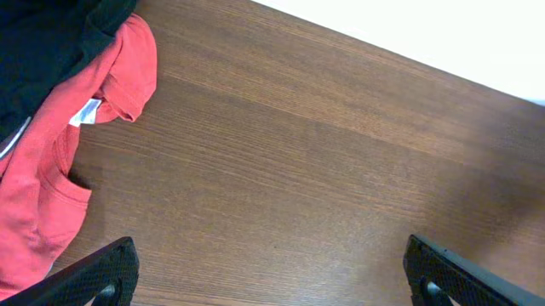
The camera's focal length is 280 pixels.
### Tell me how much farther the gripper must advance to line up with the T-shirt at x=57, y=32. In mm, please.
237 mm

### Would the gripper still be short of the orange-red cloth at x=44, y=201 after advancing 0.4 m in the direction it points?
no

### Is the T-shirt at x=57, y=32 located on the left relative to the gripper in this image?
yes

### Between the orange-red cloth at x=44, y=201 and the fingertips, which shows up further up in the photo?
the orange-red cloth at x=44, y=201

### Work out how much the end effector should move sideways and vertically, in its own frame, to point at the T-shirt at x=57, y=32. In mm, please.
223 mm to the left; 60 mm up

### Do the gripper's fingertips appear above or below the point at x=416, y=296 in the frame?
above

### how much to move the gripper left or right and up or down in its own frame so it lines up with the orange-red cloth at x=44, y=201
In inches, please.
8.8 in to the left; 3.4 in down

